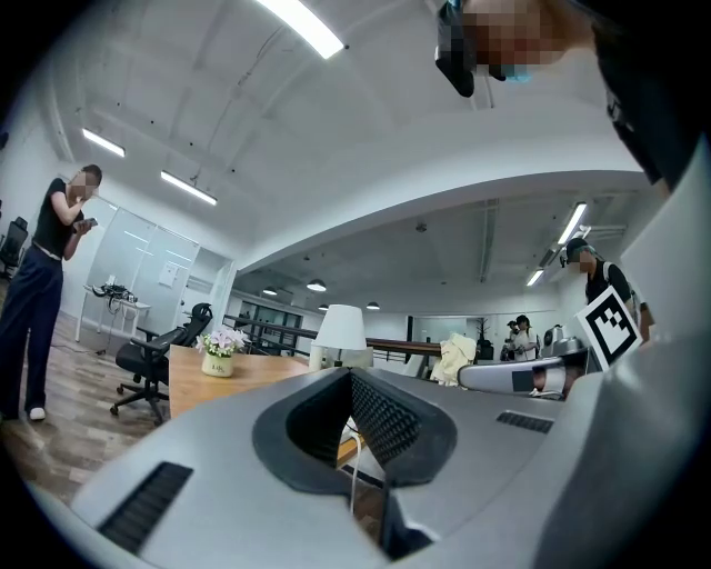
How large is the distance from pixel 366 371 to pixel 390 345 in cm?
106.7

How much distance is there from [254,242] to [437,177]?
3.871m

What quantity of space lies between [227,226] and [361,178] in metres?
3.469

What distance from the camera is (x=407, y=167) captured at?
1516 millimetres

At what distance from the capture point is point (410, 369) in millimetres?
4335

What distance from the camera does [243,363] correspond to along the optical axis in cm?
74.4

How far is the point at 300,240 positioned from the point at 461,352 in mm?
2213

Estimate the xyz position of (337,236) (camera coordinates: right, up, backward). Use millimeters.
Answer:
(-184, 605, -2011)

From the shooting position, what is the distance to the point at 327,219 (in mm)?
2017

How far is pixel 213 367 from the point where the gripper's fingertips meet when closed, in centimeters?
68.7

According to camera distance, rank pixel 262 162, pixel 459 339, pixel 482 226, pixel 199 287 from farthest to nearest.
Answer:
pixel 199 287 > pixel 482 226 > pixel 262 162 > pixel 459 339

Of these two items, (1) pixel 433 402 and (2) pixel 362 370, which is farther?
(2) pixel 362 370

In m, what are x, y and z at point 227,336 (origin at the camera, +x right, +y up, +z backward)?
(-0.470, -0.193, -0.532)

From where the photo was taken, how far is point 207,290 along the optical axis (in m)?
3.358

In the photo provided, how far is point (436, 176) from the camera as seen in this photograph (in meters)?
1.269

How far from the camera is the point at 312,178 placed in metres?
2.730

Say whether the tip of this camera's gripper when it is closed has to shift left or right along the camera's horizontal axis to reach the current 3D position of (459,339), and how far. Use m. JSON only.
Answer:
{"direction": "right", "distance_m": 0.602}

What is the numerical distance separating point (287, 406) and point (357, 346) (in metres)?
0.571

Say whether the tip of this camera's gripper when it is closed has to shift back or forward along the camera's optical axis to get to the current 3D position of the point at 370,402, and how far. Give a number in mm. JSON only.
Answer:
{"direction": "back", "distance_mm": 30}

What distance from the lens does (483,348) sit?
3.189 metres

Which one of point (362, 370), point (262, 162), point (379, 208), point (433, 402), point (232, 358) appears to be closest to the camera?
point (433, 402)

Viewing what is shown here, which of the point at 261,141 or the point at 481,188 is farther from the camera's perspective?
the point at 261,141

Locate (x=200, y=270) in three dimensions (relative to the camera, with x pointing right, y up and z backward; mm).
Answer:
(-3607, 346, -3180)

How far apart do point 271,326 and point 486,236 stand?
448.7 cm

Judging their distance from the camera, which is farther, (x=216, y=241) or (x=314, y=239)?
(x=216, y=241)

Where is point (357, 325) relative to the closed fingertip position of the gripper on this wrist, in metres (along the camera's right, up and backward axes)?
(0.012, -0.102, -0.530)

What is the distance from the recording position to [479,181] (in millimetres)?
1003
